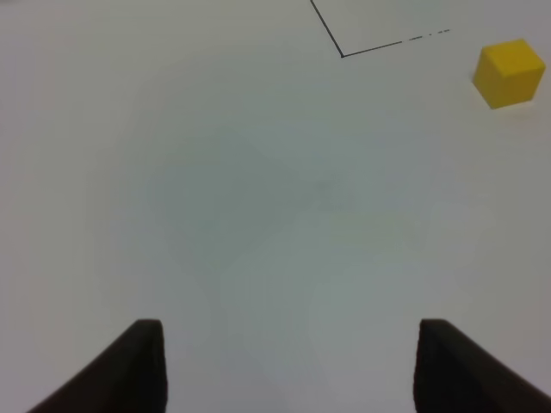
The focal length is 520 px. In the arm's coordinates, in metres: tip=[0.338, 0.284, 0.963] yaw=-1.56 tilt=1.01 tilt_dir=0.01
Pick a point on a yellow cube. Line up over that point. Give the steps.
Yellow cube: at (510, 70)
Where the gripper would land: below the image
Offset right in the image ≈ 0.200 m
Offset up in the image ≈ 0.313 m
Image right, in the arm's axes = (cos(yaw), sin(yaw)) = (cos(-1.56), sin(-1.56)) = (0.011, -1.000)
Image up, in the arm's axes = (-sin(yaw), cos(yaw)) = (1.000, 0.011)
Move = offset right * image right + offset up * image up = 0.200 * (0.011, -1.000) + 0.313 * (1.000, 0.011) = (0.315, -0.197) m
Goal = tip + move = (0.338, 0.284) + (0.315, -0.197) = (0.653, 0.087) m
Length of the move = sqrt(0.315^2 + (-0.197)^2) = 0.372 m
Lined up before the move (within 0.02 m)? 0.372 >= 0.02, so no
